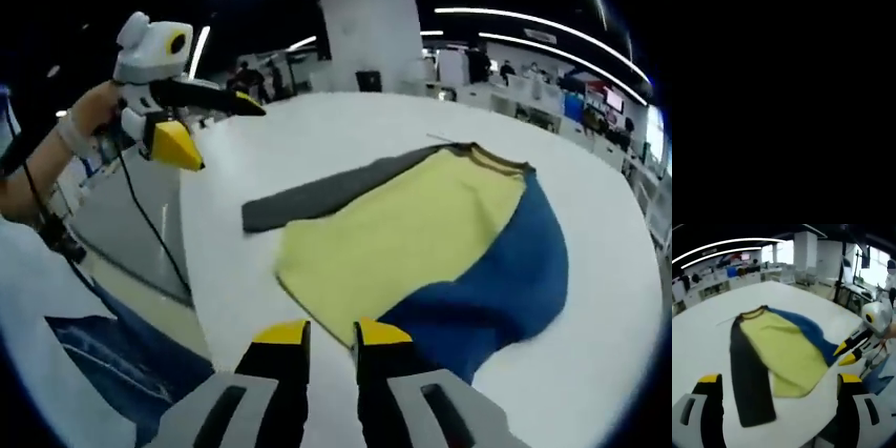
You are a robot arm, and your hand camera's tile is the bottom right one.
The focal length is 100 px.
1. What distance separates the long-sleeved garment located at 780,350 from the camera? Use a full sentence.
The depth of the long-sleeved garment located at 780,350 is 313mm.
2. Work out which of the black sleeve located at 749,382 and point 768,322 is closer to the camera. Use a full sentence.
Checking the black sleeve located at 749,382 against point 768,322, the one with less depth is the black sleeve located at 749,382.
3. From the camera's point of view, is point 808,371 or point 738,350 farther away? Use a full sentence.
Of point 738,350 and point 808,371, the one with the larger depth is point 738,350.
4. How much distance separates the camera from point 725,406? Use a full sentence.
Point 725,406 appears at a camera distance of 169mm.
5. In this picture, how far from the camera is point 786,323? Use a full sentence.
Point 786,323 lies at roughly 397mm from the camera.
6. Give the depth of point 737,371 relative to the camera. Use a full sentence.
The distance from the camera to point 737,371 is 249mm.
